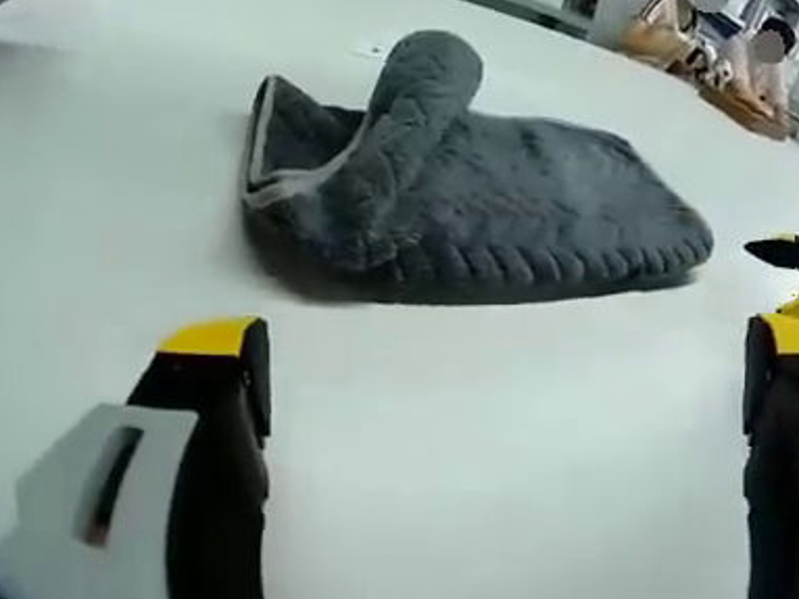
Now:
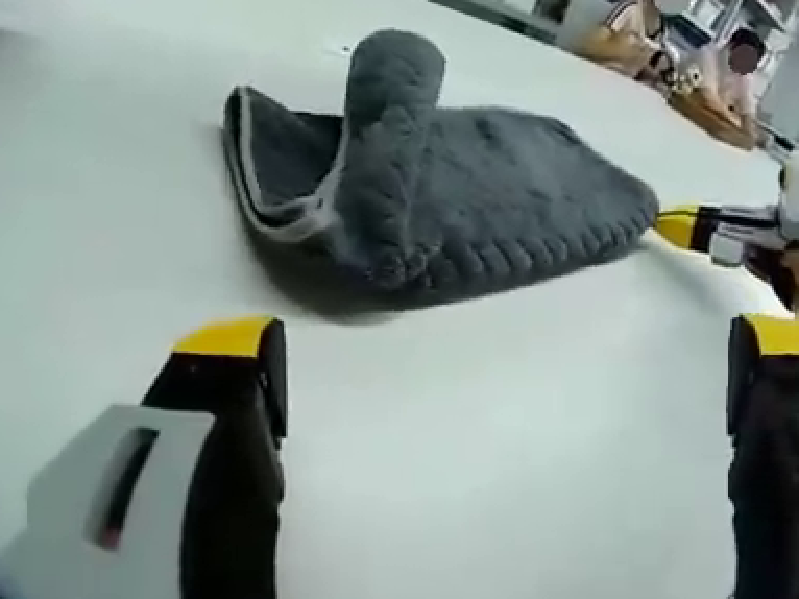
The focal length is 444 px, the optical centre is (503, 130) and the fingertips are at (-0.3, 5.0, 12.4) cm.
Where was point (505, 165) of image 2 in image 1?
[535, 175]
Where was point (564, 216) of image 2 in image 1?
[593, 233]
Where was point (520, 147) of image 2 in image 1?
[561, 159]
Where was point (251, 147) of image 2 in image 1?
[267, 132]
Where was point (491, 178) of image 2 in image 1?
[514, 185]
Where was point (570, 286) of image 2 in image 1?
[599, 305]
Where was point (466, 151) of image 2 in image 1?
[494, 156]
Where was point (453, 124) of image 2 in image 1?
[491, 130]
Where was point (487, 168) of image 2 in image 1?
[512, 174]
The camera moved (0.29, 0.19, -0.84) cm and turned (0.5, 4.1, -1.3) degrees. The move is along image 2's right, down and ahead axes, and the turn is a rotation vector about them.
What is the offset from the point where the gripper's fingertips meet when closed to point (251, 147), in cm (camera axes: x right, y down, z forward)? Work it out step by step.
In image 1: (267, 132)
Lens distortion: too large to triangulate
Estimated depth ~ 22.2 cm
Right of the camera ~ -14.3 cm
Down from the camera ~ 1.0 cm
From the fingertips = (right, down, depth) - fingertips = (-14.3, 1.0, 22.2) - (-0.3, 5.0, 12.4) = (-14.0, -4.0, 9.8) cm
Between the fingers? no
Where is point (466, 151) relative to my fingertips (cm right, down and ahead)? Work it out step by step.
In image 1: (494, 156)
Lens distortion: small
Without the rotation = (494, 156) rotated by (-0.5, -4.1, 1.3) degrees = (461, 159)
Disparity in y = 159 - 151 = 8 px, too small to triangulate
Estimated depth ~ 33.4 cm
Right of the camera = (x - centre x) * depth / focal length = (466 - 503) * 33.4 / 444 = -2.8 cm
Down from the camera = (y - centre y) * depth / focal length = (151 - 130) * 33.4 / 444 = 1.6 cm
From the fingertips = (right, down, depth) - fingertips = (-2.8, 1.6, 33.4) - (-0.3, 5.0, 12.4) = (-2.5, -3.4, 21.0) cm
Between the fingers? no
